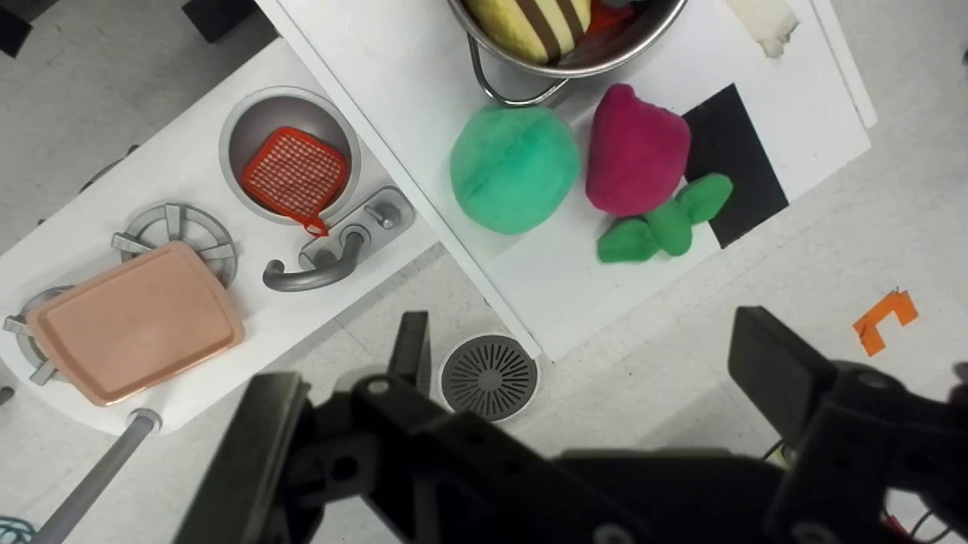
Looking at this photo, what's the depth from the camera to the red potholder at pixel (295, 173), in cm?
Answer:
69.7 centimeters
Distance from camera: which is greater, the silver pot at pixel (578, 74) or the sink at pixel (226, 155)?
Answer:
the sink
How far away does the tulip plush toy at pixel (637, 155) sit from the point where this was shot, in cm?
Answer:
28.4 centimeters
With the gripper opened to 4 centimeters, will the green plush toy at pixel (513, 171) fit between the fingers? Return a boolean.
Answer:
false
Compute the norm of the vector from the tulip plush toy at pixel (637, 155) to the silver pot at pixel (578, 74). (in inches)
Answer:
2.1 inches
